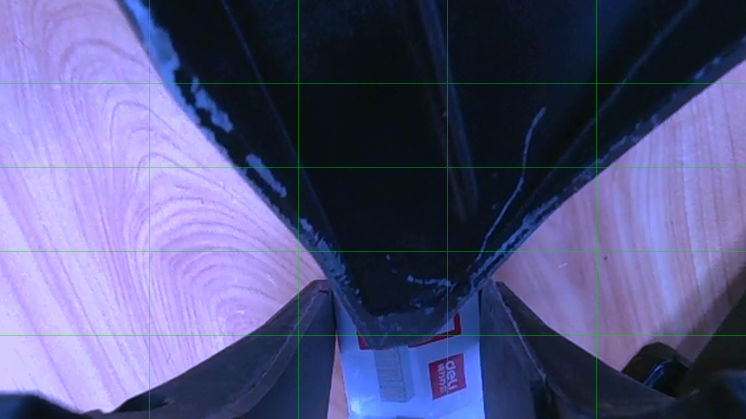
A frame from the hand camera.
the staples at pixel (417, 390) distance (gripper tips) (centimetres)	2.6
